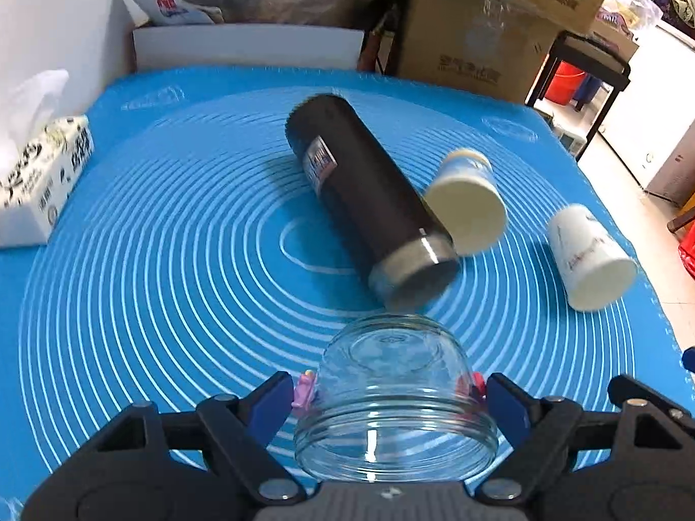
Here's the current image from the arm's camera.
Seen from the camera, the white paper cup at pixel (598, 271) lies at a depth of twenty-seven centimetres.
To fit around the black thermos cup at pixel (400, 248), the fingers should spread six centimetres.
